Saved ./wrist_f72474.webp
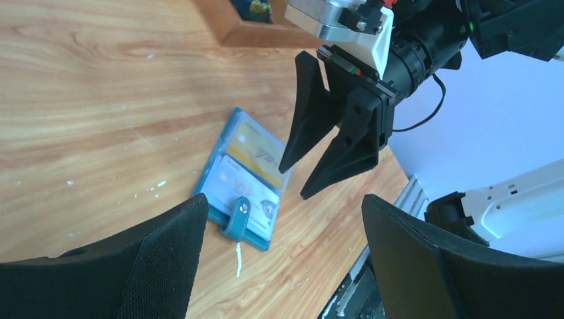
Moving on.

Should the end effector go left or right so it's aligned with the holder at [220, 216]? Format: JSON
{"estimate": "left"}
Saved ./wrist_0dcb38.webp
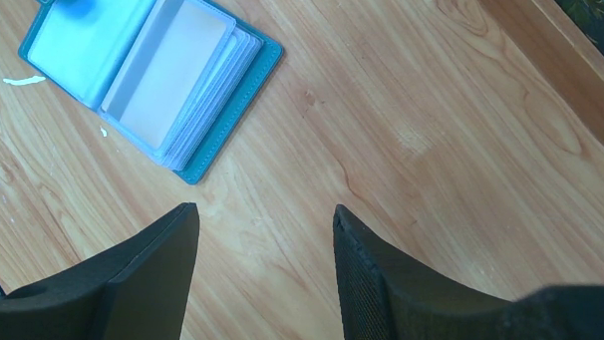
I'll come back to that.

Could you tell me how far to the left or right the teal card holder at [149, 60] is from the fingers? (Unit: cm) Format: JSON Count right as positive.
{"right_cm": -7.4}
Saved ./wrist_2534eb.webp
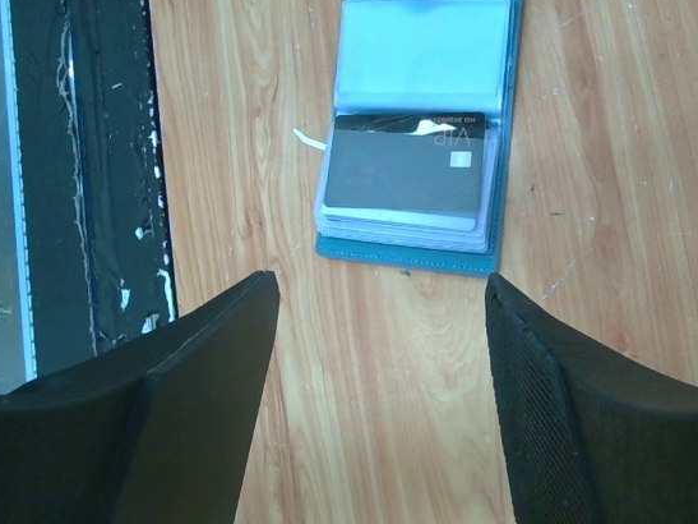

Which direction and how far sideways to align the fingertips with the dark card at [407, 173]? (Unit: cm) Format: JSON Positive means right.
{"right_cm": 1.1}
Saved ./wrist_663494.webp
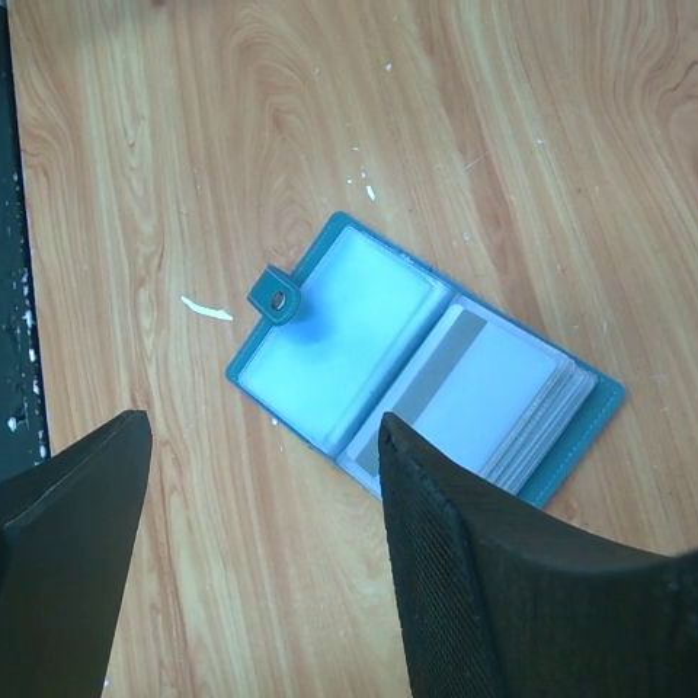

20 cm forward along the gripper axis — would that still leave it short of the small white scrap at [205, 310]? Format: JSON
{"estimate": false}
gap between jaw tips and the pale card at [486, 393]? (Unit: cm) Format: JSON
{"estimate_cm": 14.9}
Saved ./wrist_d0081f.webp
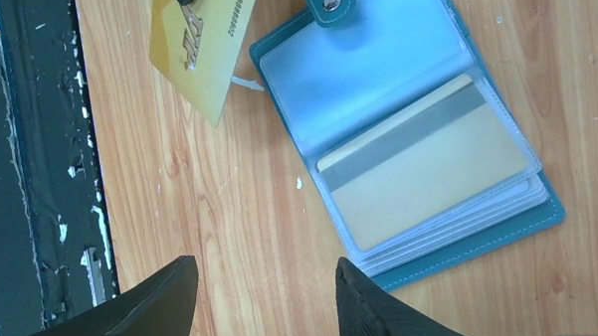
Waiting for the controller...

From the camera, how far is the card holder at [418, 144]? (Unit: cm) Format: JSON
{"estimate_cm": 20.9}
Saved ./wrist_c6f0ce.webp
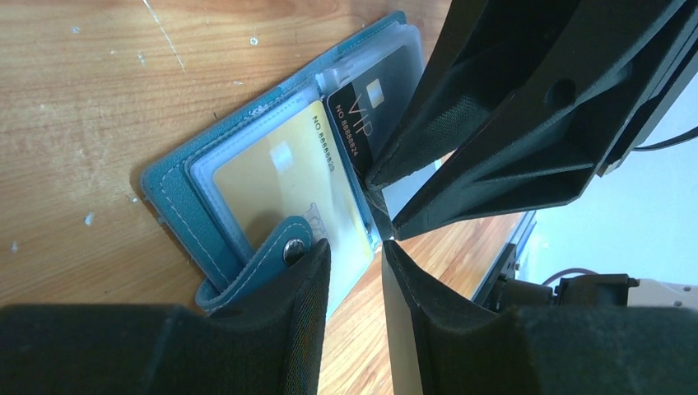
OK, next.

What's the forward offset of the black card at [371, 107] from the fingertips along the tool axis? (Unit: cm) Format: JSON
{"estimate_cm": 5.2}
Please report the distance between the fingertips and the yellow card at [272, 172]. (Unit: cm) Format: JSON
{"estimate_cm": 4.7}
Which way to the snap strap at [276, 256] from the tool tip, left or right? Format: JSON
{"estimate": "left"}
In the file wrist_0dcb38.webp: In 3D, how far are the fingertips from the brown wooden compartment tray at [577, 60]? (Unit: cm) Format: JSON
{"estimate_cm": 16.6}
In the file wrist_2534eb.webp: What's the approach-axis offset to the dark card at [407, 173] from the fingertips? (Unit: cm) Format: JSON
{"estimate_cm": 12.5}
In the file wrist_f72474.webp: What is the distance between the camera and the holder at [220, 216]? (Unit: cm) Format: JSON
{"estimate_cm": 28.6}
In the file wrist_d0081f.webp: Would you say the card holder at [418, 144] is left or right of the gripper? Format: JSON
{"estimate": "right"}
